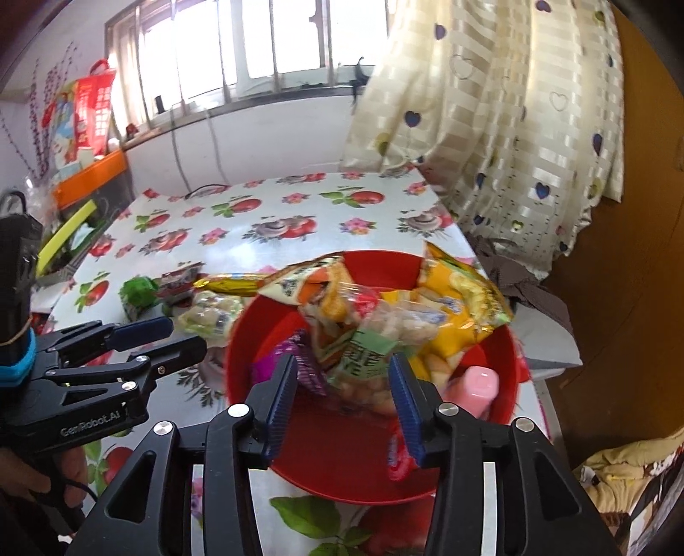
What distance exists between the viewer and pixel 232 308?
0.261 metres

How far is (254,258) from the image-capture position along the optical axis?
0.352 metres

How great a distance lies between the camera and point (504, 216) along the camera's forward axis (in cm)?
65.0

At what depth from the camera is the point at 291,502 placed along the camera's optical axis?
0.140 metres

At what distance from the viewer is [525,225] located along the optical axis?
2.028 ft

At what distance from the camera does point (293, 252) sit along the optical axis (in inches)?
13.97

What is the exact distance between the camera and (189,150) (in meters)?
0.583

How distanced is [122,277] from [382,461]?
480 mm

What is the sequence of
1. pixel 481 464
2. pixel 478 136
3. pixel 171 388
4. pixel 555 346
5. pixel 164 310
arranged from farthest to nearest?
1. pixel 555 346
2. pixel 478 136
3. pixel 164 310
4. pixel 171 388
5. pixel 481 464

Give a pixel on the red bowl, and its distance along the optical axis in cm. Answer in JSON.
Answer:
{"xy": [505, 342], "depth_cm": 17.4}

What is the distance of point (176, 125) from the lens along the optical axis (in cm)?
53.0

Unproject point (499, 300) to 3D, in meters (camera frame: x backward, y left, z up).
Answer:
(-0.176, -0.122, -0.007)

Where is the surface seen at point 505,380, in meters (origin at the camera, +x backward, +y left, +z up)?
(-0.158, -0.120, -0.065)

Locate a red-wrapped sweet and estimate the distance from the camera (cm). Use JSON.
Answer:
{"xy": [395, 459], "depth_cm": 13.7}

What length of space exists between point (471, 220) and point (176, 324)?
736 millimetres

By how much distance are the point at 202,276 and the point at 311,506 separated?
30.9cm

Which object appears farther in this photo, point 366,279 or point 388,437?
point 366,279

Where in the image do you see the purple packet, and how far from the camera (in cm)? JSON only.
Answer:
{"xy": [305, 368], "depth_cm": 17.0}

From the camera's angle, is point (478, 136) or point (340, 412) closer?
point (340, 412)

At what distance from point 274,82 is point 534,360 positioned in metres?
0.926
